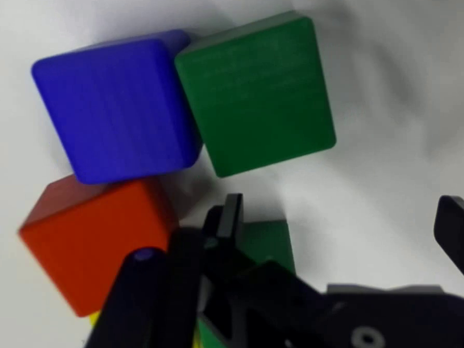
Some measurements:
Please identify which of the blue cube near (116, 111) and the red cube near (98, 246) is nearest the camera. the blue cube
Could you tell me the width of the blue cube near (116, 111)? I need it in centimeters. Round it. 5 centimeters
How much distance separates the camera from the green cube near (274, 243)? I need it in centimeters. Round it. 19 centimeters
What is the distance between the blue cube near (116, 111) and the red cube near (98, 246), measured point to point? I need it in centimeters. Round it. 6 centimeters
